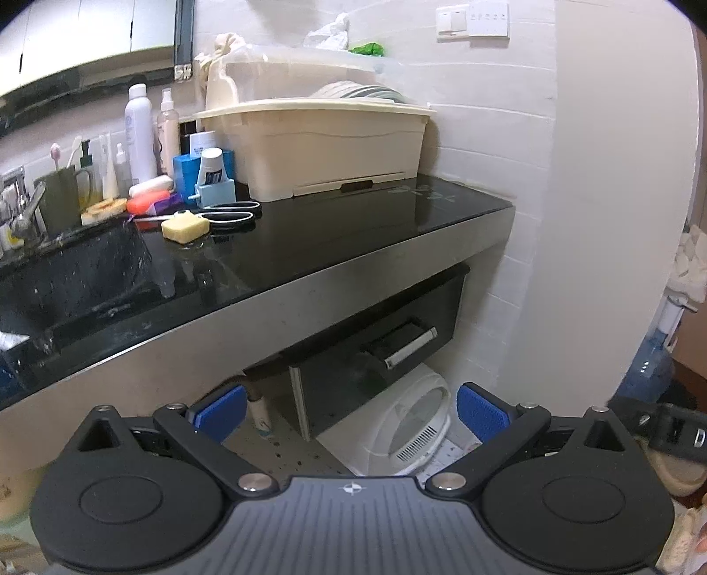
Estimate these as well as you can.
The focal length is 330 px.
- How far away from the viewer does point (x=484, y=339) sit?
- Roughly 745 mm.
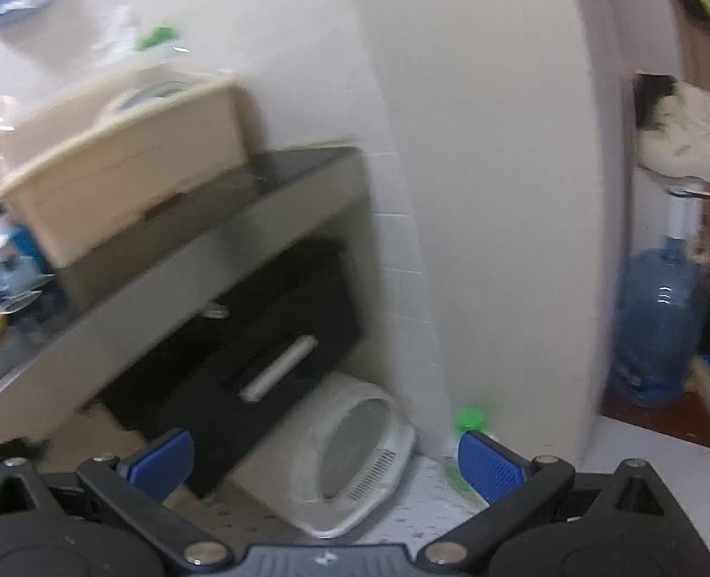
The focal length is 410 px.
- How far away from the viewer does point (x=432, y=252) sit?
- Roughly 603 mm.
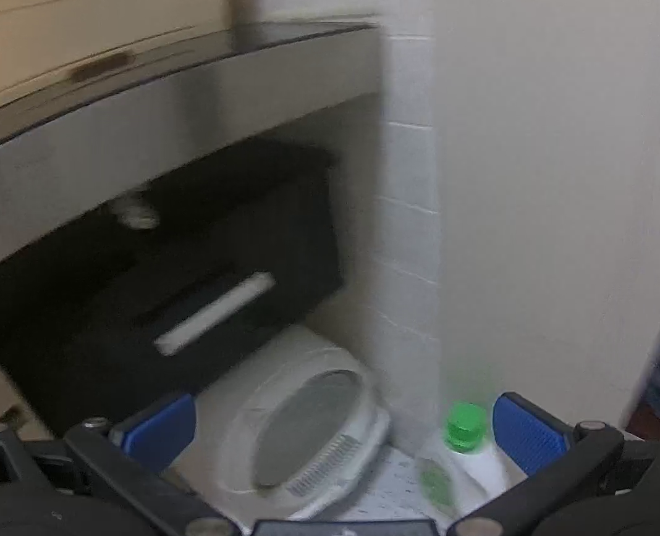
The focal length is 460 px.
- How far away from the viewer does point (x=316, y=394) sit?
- Roughly 655 mm.
